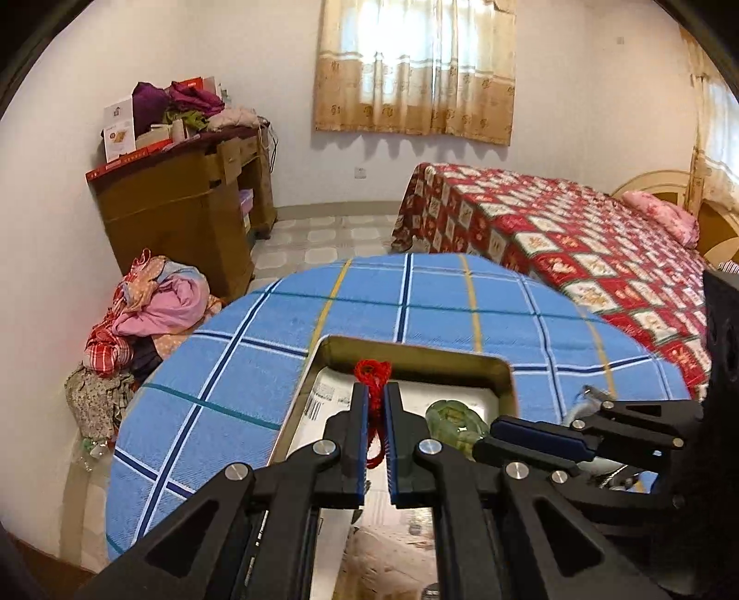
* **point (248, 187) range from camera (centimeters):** 151.7
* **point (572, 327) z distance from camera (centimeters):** 27.7
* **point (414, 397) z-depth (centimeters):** 22.4
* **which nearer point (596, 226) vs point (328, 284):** point (328, 284)
